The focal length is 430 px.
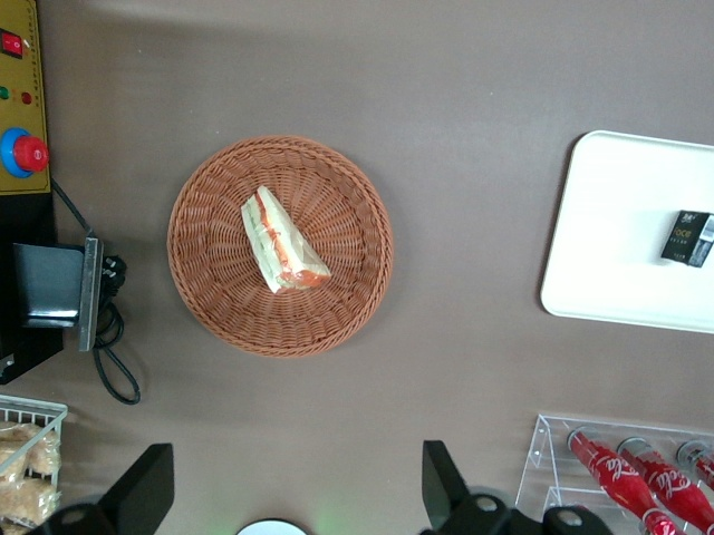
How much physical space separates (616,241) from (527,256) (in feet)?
0.43

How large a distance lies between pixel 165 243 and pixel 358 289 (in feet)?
0.93

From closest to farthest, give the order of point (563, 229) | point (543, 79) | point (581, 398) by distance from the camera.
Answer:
point (543, 79), point (563, 229), point (581, 398)

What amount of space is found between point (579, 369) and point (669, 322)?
151 millimetres

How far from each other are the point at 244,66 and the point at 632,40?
51.1 cm

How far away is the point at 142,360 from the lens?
65.2cm

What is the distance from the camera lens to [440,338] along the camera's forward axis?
655 mm

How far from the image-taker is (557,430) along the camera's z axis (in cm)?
69.3

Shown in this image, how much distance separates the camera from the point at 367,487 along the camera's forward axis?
0.71 meters

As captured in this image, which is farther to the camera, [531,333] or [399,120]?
[531,333]

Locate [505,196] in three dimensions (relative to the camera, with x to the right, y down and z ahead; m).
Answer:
(0.206, -0.108, 0.609)

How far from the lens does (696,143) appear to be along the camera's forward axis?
597 millimetres

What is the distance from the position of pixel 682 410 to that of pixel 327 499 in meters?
0.59

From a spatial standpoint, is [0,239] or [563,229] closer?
[0,239]

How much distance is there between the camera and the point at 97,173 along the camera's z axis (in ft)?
1.94

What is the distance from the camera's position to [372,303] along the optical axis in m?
0.58

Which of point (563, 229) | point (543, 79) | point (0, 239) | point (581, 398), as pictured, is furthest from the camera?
point (581, 398)

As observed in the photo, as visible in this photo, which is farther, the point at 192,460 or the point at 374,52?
the point at 192,460

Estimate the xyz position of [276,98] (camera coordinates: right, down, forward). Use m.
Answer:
(-0.112, -0.233, 0.574)

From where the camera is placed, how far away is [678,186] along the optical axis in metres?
0.61

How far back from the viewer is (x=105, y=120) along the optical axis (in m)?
0.57

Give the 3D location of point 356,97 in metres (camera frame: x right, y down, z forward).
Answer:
(-0.005, -0.235, 0.576)

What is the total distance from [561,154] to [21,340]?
0.76 m
